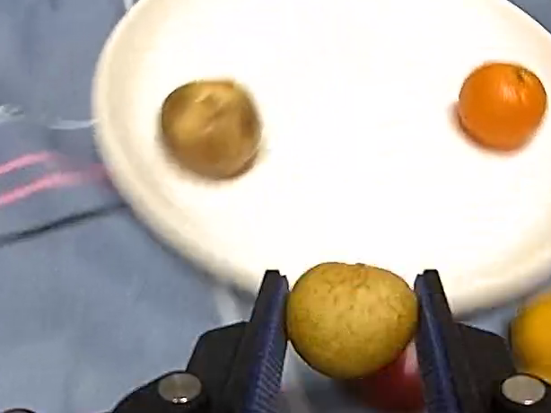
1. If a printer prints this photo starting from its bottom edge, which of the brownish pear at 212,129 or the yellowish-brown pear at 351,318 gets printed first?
The yellowish-brown pear.
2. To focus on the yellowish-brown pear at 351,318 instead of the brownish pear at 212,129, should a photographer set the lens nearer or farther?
Nearer.
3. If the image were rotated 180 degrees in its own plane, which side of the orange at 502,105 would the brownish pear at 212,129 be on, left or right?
Right.
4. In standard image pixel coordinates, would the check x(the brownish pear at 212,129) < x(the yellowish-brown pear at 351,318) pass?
Yes.
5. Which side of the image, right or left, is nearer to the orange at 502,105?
Right.
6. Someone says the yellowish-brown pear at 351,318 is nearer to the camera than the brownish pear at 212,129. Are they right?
Yes.
